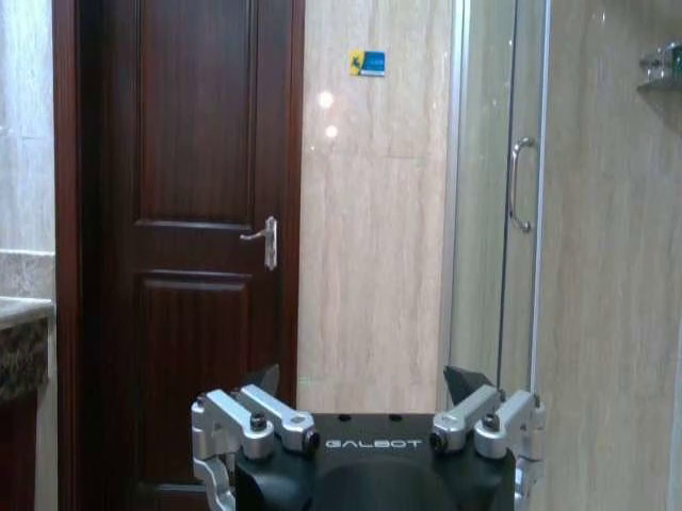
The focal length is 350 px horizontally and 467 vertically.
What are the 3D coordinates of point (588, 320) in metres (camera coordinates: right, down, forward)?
(0.885, 0.166, 1.253)

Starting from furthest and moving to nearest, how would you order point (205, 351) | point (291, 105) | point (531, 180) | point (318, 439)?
1. point (205, 351)
2. point (291, 105)
3. point (531, 180)
4. point (318, 439)

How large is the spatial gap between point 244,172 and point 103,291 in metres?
0.613

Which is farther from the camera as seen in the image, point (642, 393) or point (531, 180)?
point (642, 393)

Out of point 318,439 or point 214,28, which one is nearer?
point 318,439

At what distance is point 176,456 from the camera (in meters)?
1.322

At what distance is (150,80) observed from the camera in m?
1.254

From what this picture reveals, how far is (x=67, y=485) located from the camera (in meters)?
1.197

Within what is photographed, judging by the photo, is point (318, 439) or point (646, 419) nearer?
point (318, 439)

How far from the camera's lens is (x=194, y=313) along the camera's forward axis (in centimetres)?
129.6

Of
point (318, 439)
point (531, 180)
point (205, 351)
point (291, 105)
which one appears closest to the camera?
point (318, 439)

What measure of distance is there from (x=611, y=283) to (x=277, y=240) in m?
1.219

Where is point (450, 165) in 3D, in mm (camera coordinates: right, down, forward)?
(359, -242, 1183)

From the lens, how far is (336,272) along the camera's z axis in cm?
120.7

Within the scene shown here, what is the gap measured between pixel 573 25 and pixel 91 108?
1.700 metres

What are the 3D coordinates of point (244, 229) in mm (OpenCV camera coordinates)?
(-371, -86, 1288)

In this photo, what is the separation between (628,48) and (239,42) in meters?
1.392

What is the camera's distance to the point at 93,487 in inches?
50.10

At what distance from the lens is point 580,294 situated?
1250 millimetres

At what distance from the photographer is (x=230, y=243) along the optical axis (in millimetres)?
1289

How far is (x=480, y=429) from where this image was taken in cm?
12.9

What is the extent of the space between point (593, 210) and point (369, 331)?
2.852 feet

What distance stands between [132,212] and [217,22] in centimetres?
60.4
